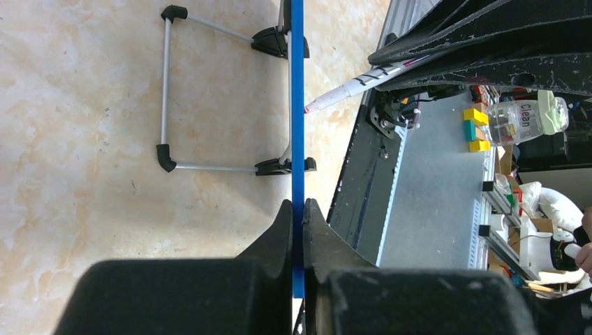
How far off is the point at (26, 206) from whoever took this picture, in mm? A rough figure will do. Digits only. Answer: 207
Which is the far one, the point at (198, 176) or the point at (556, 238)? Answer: point at (556, 238)
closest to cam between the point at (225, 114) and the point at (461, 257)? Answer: point at (225, 114)
